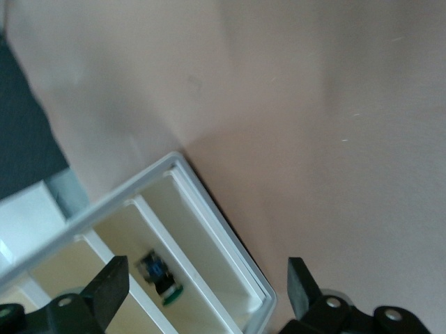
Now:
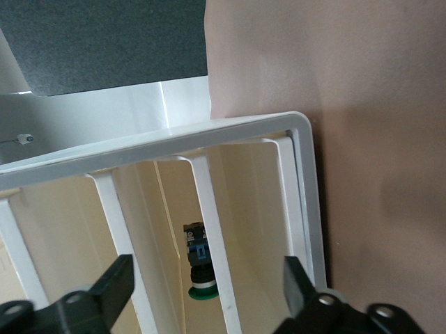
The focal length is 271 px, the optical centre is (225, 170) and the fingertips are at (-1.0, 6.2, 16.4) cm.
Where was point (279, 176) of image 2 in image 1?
[181, 191]
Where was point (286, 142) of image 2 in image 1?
[175, 169]
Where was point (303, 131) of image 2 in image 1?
[181, 160]
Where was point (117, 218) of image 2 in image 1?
[107, 252]
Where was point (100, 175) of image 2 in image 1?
[86, 231]
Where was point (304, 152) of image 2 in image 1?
[186, 170]
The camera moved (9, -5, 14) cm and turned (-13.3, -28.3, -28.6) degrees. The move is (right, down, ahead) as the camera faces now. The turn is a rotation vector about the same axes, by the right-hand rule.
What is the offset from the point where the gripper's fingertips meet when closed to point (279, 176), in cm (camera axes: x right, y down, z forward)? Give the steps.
In image 1: (181, 191)
Lens distortion: small
Corrected for the turn = (181, 191) rotated by (13.3, 28.3, 28.6) degrees = (325, 138)
Parallax in x = 325 − 279 = 46 px
Pixels from centre = 325 − 225 = 100 px
Depth = (focal length × move right − pixels from centre × move ahead) / parallax = (271 × 9 − 100 × 14) / 46 = (2439 − 1400) / 46 = 1039 / 46 = 22.6 cm
Right of the camera = (x − centre x) × depth / focal length = (279 − 225) × 22.6 / 271 = 4.5 cm
Down from the camera = (y − centre y) × depth / focal length = (176 − 170) × 22.6 / 271 = 0.5 cm
From the fingertips = (right, down, depth) − fingertips = (4.5, 0.5, 22.6) − (-1.0, 6.2, 16.4) = (5.5, -5.7, 6.2) cm
Between the fingers? no
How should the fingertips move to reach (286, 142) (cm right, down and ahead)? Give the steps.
In image 1: (175, 169)
Lens distortion: small
Corrected for the turn = (175, 169) rotated by (13.3, 28.3, 28.6) degrees = (332, 114)
Parallax in x = 332 − 286 = 46 px
Pixels from centre = 332 − 225 = 107 px
Depth = (focal length × move right − pixels from centre × move ahead) / parallax = (271 × 9 − 107 × 14) / 46 = (2439 − 1498) / 46 = 941 / 46 = 20.5 cm
Right of the camera = (x − centre x) × depth / focal length = (286 − 225) × 20.5 / 271 = 4.6 cm
Down from the camera = (y − centre y) × depth / focal length = (142 − 170) × 20.5 / 271 = -2.1 cm
From the fingertips = (right, down, depth) − fingertips = (4.6, -2.1, 20.5) − (-1.0, 6.2, 16.4) = (5.6, -8.3, 4.1) cm
Between the fingers? no
